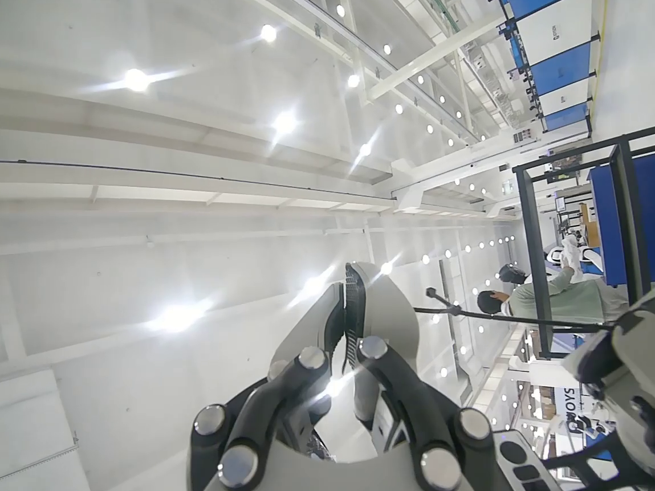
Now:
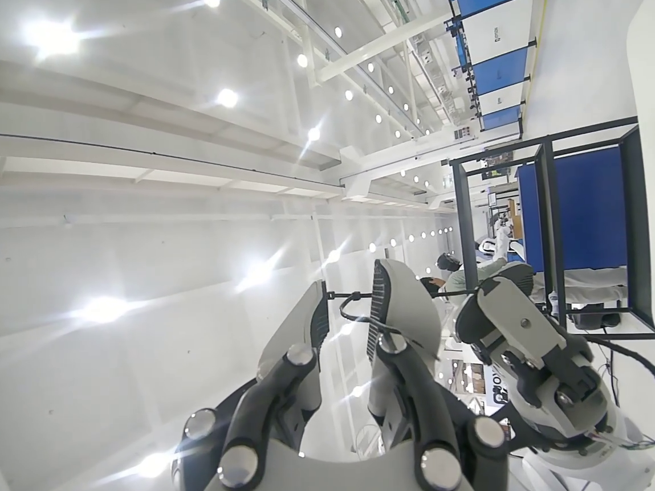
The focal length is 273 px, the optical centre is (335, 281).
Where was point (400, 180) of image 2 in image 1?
[454, 189]
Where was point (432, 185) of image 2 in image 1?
[490, 193]
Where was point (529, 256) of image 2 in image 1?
[609, 266]
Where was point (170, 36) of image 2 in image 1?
[232, 72]
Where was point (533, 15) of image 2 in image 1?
[594, 10]
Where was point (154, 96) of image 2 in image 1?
[220, 127]
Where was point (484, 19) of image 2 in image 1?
[540, 19]
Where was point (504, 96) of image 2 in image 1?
[567, 94]
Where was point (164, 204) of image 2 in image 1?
[228, 223]
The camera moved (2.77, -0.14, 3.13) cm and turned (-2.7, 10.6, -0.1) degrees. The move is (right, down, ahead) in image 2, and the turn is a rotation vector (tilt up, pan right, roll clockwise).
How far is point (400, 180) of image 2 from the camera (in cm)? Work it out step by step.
Same point in image 1: (454, 189)
Lens distortion: small
With the camera's turn undone = (454, 189) rotated by (2.7, -10.6, 0.1) degrees = (399, 181)
Shift in x = 399 - 400 = -1 px, too small to triangulate
Estimated depth ≈ 631.8 cm
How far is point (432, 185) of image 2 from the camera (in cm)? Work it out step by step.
Same point in image 1: (490, 193)
Lens distortion: small
With the camera's turn undone = (490, 193) rotated by (2.7, -10.6, 0.1) degrees = (431, 187)
Shift in y = 187 - 185 = 2 px, too small to triangulate
Estimated depth ≈ 652.6 cm
